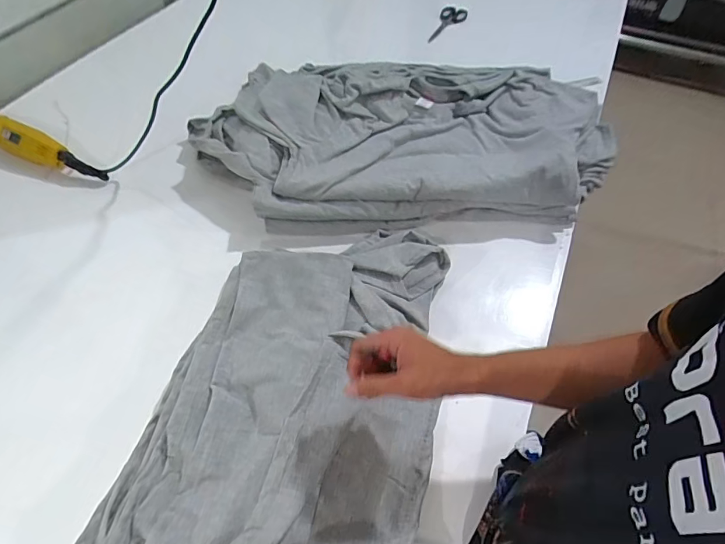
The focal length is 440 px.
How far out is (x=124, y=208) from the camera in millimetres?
843

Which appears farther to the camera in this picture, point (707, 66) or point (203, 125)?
point (707, 66)

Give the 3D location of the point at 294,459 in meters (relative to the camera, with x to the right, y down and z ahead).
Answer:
(-0.078, 0.215, 0.511)

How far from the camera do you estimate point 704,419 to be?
0.242 meters

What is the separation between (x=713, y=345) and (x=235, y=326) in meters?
0.532

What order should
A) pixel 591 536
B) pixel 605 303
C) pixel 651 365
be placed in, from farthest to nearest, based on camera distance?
pixel 605 303, pixel 651 365, pixel 591 536

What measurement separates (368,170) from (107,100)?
24.61 inches

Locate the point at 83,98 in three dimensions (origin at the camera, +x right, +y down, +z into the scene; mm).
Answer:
(-609, -378, 970)

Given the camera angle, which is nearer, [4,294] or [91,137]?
[4,294]

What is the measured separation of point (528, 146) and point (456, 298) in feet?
0.979

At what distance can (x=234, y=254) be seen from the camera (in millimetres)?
756

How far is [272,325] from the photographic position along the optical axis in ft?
2.054

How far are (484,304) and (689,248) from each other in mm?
1601

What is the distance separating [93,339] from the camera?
0.704 m

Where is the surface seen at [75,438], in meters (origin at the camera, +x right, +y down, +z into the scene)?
(-0.390, 0.226, 0.605)

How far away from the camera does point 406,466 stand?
560mm

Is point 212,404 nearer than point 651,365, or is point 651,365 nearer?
point 651,365

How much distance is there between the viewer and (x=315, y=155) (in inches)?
31.00

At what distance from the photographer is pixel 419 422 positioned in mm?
585

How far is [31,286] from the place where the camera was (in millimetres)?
768

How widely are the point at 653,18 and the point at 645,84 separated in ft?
0.888

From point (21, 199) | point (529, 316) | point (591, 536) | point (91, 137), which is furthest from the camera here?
point (91, 137)

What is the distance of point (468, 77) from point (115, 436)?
845 mm
